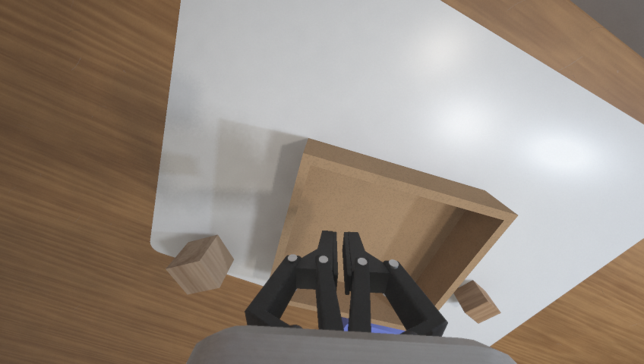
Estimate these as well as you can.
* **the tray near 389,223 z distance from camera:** 20.8 centimeters
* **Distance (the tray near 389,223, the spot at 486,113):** 11.6 centimeters
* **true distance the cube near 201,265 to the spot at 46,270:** 22.4 centimeters
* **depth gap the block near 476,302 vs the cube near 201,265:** 3.0 centimeters
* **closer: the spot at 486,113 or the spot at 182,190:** the spot at 486,113
